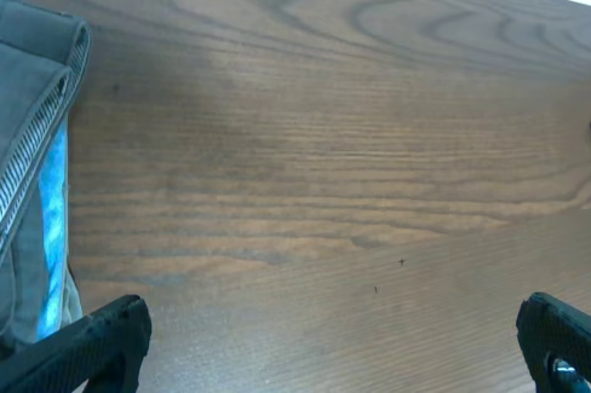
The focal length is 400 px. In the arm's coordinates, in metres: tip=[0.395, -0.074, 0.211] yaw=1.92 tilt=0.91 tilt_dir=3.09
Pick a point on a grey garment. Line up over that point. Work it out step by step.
Grey garment: at (16, 44)
Going straight down, the gripper lands at: (195, 316)
Offset right in the image ~ -0.129 m
Offset up in the image ~ 0.146 m
Image right, in the arm's axes = (cos(yaw), sin(yaw)) = (cos(1.92), sin(1.92)) = (-0.342, 0.940)
Image up, in the arm's axes = (-sin(yaw), cos(yaw)) = (-0.940, -0.342)
Move = offset right * image right + offset up * image up = -0.129 * (-0.342, 0.940) + 0.146 * (-0.940, -0.342) = (-0.093, -0.171) m
New position = tip + move = (0.395, -0.074) + (-0.093, -0.171) = (0.302, -0.245) m
Distance to move = sqrt((-0.093)**2 + (-0.171)**2) = 0.195 m
Lined up already (within 0.02 m)? 0.195 >= 0.02, so no
